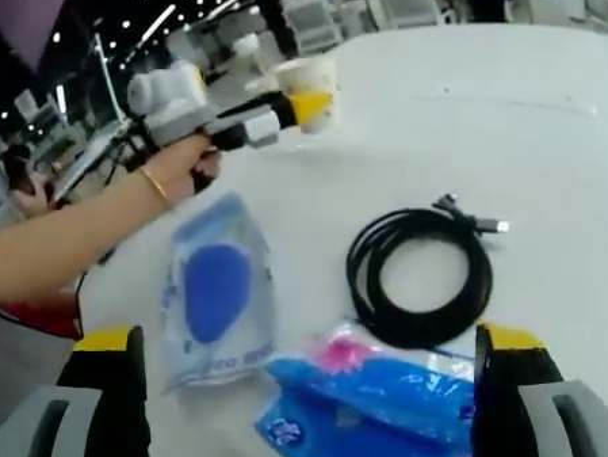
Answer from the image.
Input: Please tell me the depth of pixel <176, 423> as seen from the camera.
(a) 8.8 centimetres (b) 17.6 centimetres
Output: b
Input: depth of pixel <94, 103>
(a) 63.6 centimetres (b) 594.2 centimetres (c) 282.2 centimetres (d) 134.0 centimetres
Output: a
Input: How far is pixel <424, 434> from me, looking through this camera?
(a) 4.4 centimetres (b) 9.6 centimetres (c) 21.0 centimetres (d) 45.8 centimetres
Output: b
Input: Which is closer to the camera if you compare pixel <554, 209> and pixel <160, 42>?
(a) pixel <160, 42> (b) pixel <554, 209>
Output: b
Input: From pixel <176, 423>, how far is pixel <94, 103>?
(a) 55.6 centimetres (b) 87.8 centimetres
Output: b
